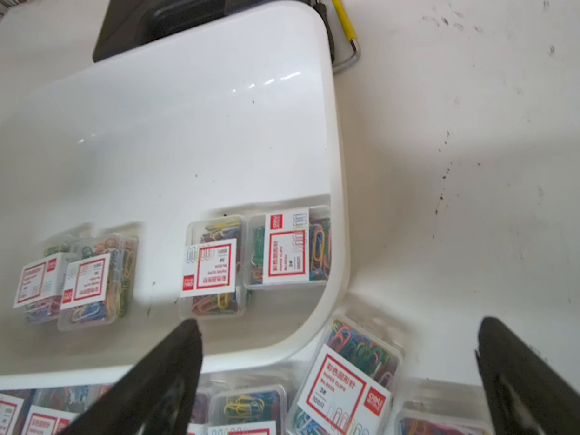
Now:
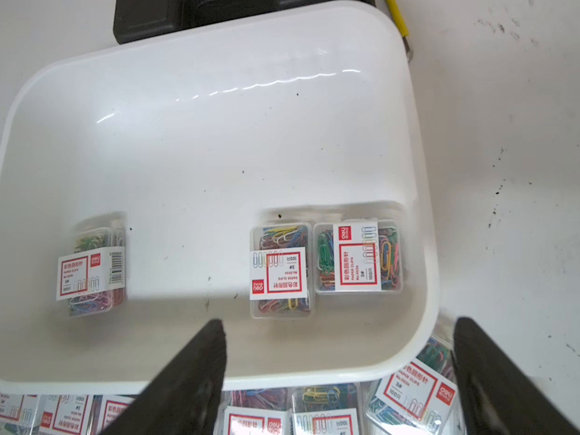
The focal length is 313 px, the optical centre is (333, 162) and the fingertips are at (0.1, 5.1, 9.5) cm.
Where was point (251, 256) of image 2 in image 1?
[185, 251]
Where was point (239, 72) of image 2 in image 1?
[199, 84]
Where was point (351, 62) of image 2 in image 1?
[298, 64]
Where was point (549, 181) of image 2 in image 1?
[500, 160]
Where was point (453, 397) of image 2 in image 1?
[383, 405]
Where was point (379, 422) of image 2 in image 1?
out of view
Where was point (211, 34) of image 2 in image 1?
[166, 45]
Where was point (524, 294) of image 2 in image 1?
[477, 286]
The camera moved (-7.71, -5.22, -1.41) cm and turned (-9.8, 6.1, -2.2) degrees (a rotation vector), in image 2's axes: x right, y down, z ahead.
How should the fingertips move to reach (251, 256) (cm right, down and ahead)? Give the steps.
Same point in image 1: (185, 251)
Lens distortion: small
Corrected for the turn = (185, 251) rotated by (9.8, -6.1, 2.2) degrees = (145, 192)
Shift in x = 145 - 251 = -106 px
Pixels from centre = 145 - 333 = -188 px
Depth = (focal length × move right - pixels from centre × move ahead) / shift = (313 × (-7.71) - (-188) × (-1.41)) / (-106) = (-2413.23 - 265.08) / (-106) = -2678.31 / (-106) = 25.3 cm
Right of the camera ≈ -6.7 cm
Down from the camera ≈ 7.1 cm
Offset = (right, down, depth) - fingertips = (-6.7, 7.1, 25.3) - (0.1, 5.1, 9.5) = (-6.8, 2.0, 15.8) cm
Would closing now pinch that exact spot? no
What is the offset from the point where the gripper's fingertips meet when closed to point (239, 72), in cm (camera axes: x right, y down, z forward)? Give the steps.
Same point in image 1: (199, 84)
Lens distortion: small
Corrected for the turn = (199, 84) rotated by (9.8, -6.1, 2.2) degrees = (152, 11)
Shift in x = 152 - 239 = -87 px
Pixels from centre = 152 - 333 = -181 px
Depth = (focal length × move right - pixels from centre × move ahead) / shift = (313 × (-7.71) - (-181) × (-1.41)) / (-87) = (-2413.23 - 255.21) / (-87) = -2668.44 / (-87) = 30.7 cm
Right of the camera ≈ -9.3 cm
Down from the camera ≈ -8.2 cm
Offset = (right, down, depth) - fingertips = (-9.3, -8.2, 30.7) - (0.1, 5.1, 9.5) = (-9.4, -13.3, 21.2) cm
Would closing now pinch that exact spot? no
